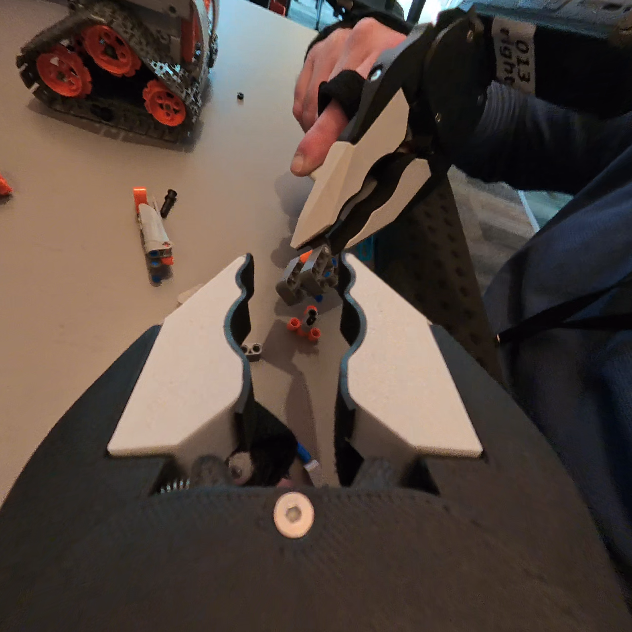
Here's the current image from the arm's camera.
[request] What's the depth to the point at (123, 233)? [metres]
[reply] About 0.214 m.
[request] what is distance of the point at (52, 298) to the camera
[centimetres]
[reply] Somewhere near 18.0 cm.
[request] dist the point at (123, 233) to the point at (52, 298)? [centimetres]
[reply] I get 6.2 cm.
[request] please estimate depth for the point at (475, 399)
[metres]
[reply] I'd say 0.076 m.
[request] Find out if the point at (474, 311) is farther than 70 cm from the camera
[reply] no
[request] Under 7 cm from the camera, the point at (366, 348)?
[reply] no
